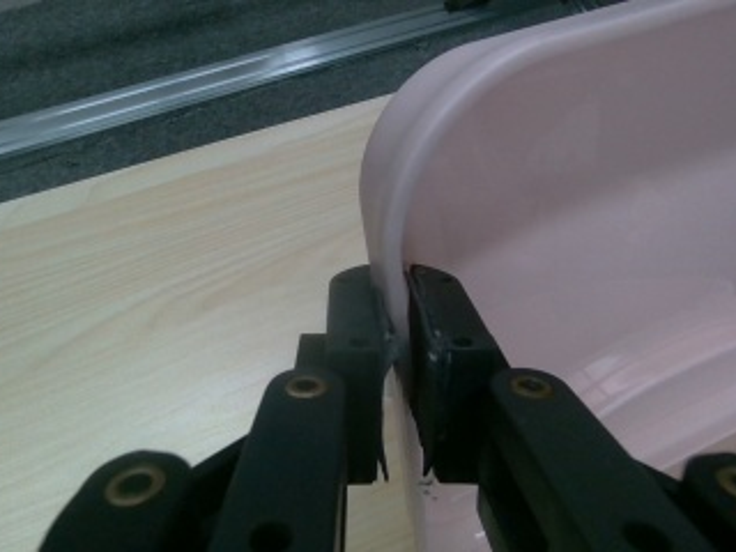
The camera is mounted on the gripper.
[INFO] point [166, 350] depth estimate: 29.5 cm
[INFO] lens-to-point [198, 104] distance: 111.4 cm
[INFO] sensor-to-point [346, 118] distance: 36.6 cm
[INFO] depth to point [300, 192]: 34.2 cm
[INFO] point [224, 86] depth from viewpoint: 113.1 cm
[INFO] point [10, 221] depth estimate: 30.7 cm
